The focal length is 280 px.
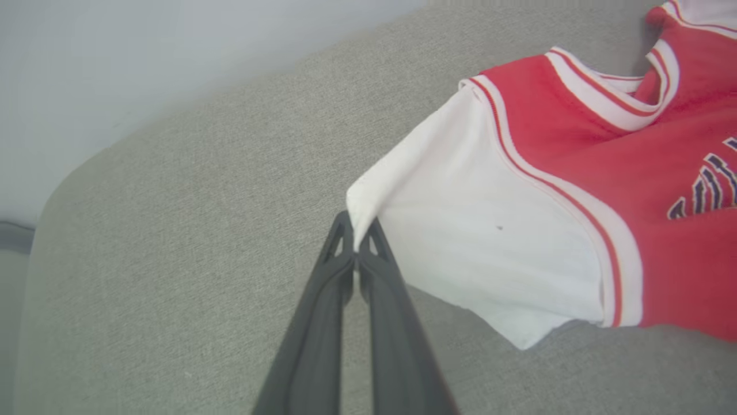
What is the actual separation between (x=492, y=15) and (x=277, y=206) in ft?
0.97

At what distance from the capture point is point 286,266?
0.21 m

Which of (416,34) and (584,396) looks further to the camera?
(416,34)

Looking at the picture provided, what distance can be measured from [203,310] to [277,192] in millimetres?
108

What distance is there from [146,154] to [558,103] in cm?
39.3

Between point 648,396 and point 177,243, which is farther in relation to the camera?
point 177,243

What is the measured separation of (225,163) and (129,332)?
0.16 m

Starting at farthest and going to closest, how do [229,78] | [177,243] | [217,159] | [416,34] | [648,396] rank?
[229,78] > [416,34] > [217,159] > [177,243] > [648,396]

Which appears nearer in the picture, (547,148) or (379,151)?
(547,148)

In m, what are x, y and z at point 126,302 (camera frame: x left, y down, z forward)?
(0.201, 0.087, 0.228)

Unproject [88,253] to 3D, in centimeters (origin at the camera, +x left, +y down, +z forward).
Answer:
(26.5, 5.2, 25.8)

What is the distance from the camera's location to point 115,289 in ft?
0.77

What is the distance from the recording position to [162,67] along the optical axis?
0.42m

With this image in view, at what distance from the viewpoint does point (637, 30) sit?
0.25 meters

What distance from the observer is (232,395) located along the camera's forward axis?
187mm

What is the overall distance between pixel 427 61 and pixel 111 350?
1.231 feet

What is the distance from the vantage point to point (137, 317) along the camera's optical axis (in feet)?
0.72

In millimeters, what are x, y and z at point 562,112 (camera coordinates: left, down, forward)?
(-140, -62, 196)

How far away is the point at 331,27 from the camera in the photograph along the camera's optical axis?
46.3 centimetres

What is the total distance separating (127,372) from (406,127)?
296 millimetres

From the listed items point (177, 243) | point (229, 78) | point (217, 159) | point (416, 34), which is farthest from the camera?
point (229, 78)

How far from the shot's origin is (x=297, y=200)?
23.5cm

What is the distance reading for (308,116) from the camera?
27.5cm
